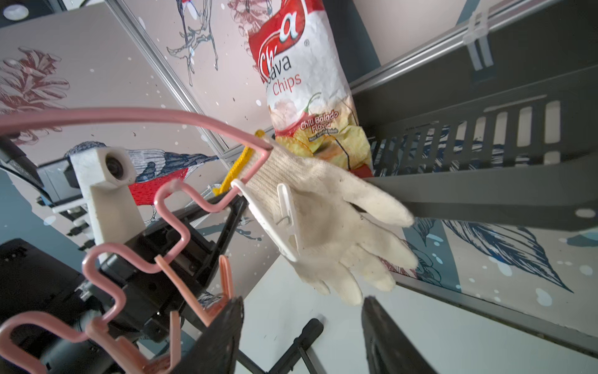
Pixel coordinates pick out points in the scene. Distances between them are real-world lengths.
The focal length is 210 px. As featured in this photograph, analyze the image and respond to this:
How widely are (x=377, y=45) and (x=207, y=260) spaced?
1.035 ft

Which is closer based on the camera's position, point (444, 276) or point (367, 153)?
point (367, 153)

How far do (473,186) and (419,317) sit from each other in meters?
0.40

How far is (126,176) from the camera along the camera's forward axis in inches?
6.99

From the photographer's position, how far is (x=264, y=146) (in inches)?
6.52

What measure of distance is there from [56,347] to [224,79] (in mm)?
534

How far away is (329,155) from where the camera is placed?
26.4 centimetres

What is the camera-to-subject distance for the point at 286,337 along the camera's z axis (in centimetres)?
54.6

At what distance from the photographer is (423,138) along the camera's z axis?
0.23 metres

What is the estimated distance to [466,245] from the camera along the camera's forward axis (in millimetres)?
381

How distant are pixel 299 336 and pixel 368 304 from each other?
517 mm

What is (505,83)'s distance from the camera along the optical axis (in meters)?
0.18

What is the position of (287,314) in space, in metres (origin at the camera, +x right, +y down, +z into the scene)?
(-0.038, 0.347, 0.604)

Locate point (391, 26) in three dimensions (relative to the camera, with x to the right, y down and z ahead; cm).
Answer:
(11.4, -18.4, 26.1)

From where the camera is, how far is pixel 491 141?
0.577 ft

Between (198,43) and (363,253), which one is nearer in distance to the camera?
(363,253)

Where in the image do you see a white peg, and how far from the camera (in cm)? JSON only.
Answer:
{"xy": [288, 207], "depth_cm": 18.0}

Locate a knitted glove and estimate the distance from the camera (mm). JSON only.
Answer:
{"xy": [332, 220], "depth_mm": 203}

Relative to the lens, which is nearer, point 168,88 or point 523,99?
point 523,99
